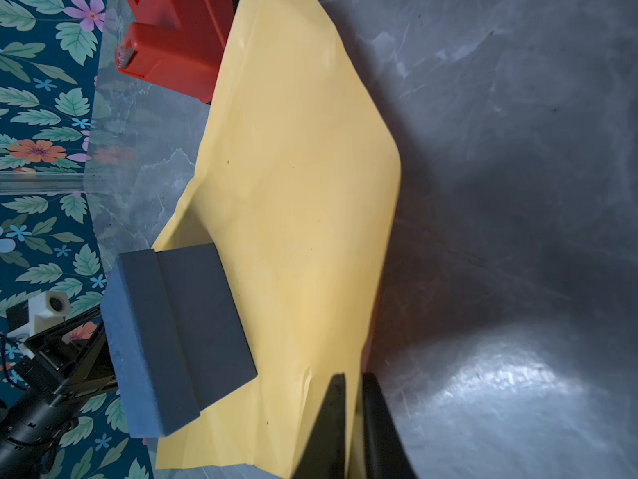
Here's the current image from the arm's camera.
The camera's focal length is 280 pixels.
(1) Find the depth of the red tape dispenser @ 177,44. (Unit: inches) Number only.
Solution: 7
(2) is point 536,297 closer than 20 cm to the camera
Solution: yes
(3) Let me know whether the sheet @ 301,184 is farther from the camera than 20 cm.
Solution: no
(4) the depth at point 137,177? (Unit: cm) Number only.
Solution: 44
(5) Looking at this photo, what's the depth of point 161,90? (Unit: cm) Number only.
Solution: 32
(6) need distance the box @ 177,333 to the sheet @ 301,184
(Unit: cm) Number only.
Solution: 13
